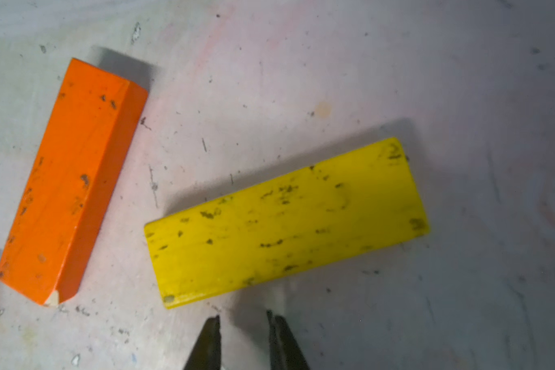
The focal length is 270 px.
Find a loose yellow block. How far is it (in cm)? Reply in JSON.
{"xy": [286, 220], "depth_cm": 9.0}
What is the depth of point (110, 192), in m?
0.115
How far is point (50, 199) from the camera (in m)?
0.108
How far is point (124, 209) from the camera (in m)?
0.117
